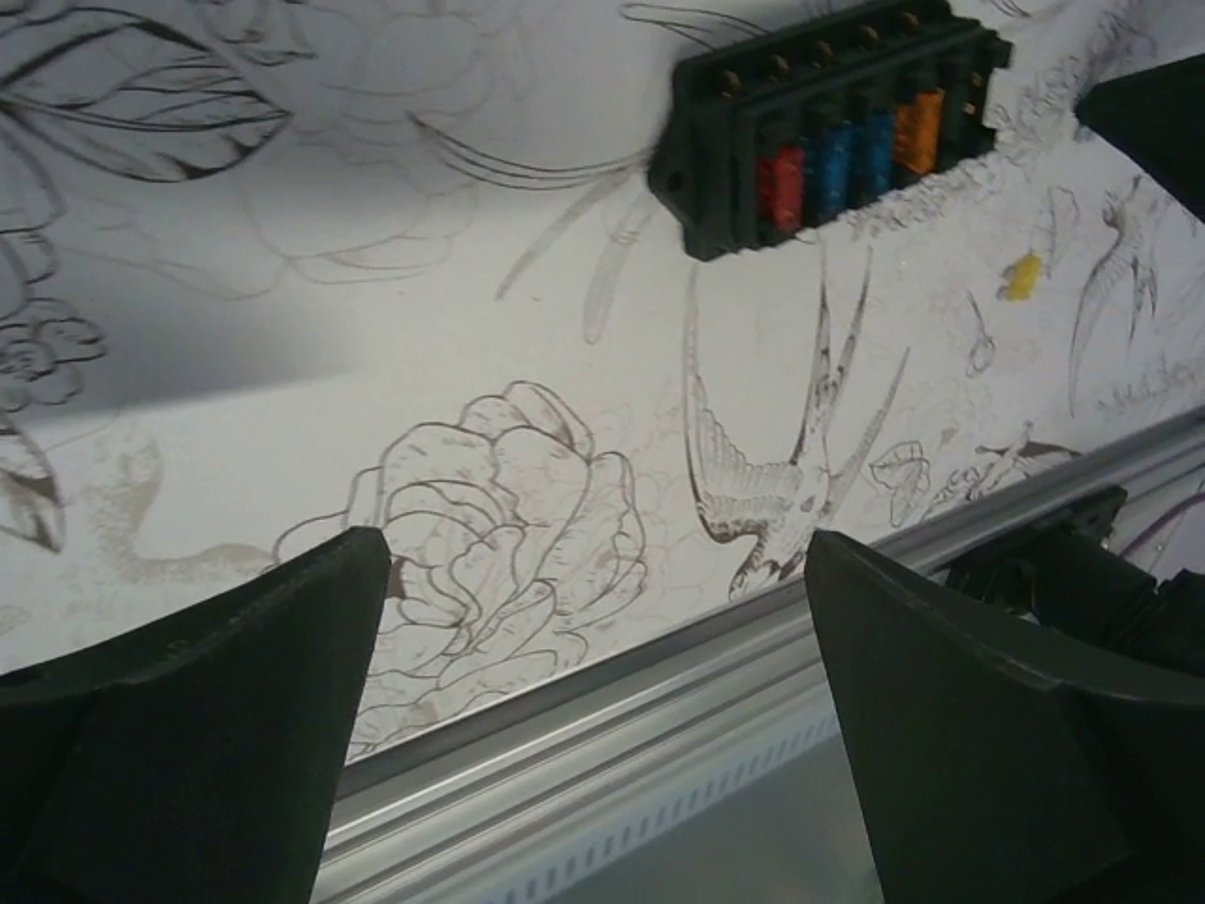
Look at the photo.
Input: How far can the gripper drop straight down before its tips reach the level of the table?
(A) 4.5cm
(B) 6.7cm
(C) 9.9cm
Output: (B)
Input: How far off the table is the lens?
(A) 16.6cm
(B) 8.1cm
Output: (A)
